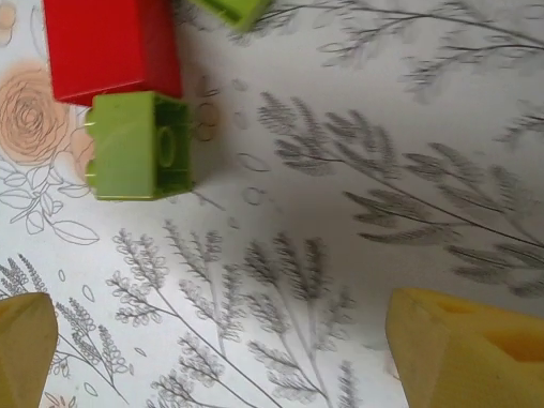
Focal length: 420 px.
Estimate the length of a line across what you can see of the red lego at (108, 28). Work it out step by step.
Real size ≈ 4.2 cm
Endpoints: (46, 35), (173, 21)
Size in pixels = √((173 − 46)² + (35 − 21)²) = 128 px
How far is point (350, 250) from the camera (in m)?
0.133
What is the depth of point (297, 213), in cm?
13.8
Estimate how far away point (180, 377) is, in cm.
14.9
